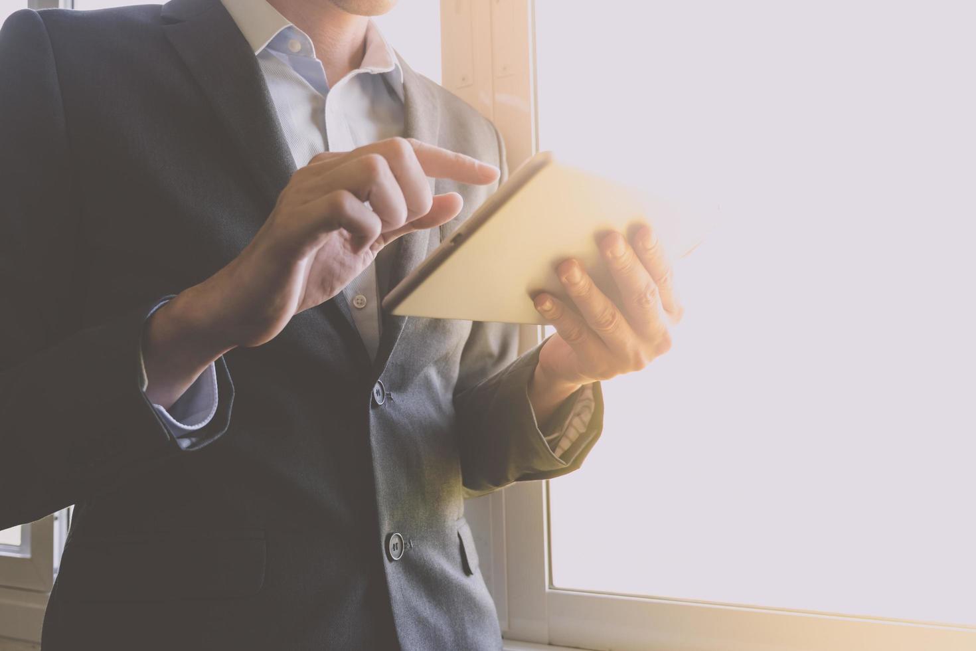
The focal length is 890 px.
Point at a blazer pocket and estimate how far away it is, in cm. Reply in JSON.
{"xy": [163, 566], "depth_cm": 58.1}
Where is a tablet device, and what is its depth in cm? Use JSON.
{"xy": [532, 245], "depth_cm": 55.3}
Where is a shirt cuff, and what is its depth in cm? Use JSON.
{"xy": [187, 402], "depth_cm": 56.3}
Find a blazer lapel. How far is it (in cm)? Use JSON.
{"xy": [419, 239], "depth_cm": 70.2}
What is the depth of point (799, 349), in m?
0.770
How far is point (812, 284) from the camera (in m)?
0.767
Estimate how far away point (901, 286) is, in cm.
73.8
